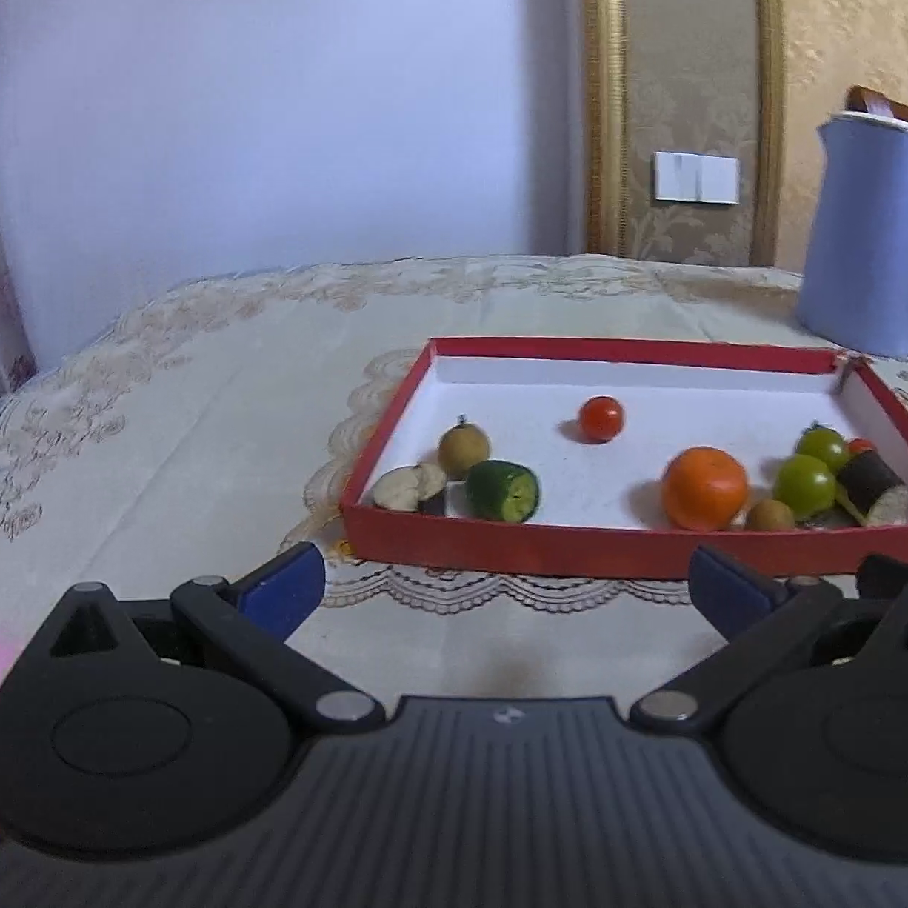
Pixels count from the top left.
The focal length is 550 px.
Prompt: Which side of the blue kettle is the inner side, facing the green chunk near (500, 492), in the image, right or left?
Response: left

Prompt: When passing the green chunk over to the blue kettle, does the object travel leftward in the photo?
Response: no

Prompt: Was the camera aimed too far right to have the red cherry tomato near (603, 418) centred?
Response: no

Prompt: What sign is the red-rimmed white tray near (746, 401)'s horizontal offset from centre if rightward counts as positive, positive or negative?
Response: positive

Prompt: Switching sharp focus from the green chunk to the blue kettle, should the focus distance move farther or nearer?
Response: farther

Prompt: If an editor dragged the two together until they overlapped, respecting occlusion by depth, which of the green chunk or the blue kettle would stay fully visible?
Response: the green chunk

